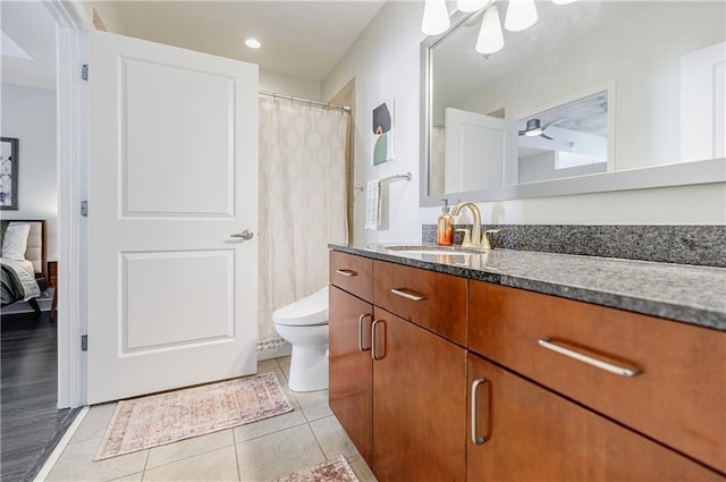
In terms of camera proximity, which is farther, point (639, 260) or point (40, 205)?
point (40, 205)

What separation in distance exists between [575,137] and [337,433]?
1498 millimetres

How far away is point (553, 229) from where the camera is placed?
3.69 ft

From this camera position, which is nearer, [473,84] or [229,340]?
[473,84]

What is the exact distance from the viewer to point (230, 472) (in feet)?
4.11

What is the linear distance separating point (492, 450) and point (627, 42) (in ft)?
3.75

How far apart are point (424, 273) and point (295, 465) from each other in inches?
38.8

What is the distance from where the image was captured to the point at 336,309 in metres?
1.44

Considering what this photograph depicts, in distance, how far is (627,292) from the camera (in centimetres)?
47

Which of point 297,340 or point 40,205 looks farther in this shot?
point 40,205

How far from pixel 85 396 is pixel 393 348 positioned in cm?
173

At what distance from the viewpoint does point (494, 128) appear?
142 cm

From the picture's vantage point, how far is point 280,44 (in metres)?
2.59

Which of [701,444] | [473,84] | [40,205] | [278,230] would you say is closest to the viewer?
[701,444]

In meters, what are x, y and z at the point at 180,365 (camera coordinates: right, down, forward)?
(-1.03, 0.71, 1.88)

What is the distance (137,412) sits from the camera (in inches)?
64.8

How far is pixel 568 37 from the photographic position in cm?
112

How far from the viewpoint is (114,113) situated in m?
1.73

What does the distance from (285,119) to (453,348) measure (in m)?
2.05

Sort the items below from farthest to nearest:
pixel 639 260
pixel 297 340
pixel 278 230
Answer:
pixel 278 230
pixel 297 340
pixel 639 260

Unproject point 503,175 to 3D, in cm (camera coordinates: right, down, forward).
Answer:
(57, -27, 136)

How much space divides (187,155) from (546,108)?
1796 mm

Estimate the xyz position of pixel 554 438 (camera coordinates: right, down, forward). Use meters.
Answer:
(0.32, 0.33, 0.55)
